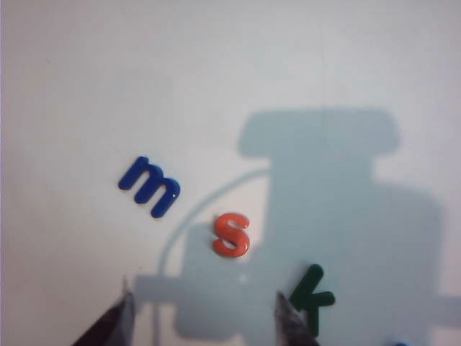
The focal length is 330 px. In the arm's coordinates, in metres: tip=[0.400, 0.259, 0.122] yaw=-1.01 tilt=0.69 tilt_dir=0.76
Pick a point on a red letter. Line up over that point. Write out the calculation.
Red letter: at (233, 234)
Going straight down, the gripper lands at: (244, 259)
Offset right in the picture ≈ -0.007 m
Offset up in the picture ≈ 0.014 m
Picture right, in the arm's axes = (cos(yaw), sin(yaw)) = (cos(-1.01), sin(-1.01)) = (0.532, -0.847)
Picture up, in the arm's axes = (-sin(yaw), cos(yaw)) = (0.847, 0.532)
Move = offset right × picture right + offset up × picture up = -0.007 × (0.532, -0.847) + 0.014 × (0.847, 0.532) = (0.008, 0.013) m
New position = tip + move = (0.400, 0.259) + (0.008, 0.013) = (0.408, 0.272) m
Length of the move = √(0.008² + 0.013²) = 0.015 m
Lined up already (within 0.02 m)? 0.015 < 0.02, so yes
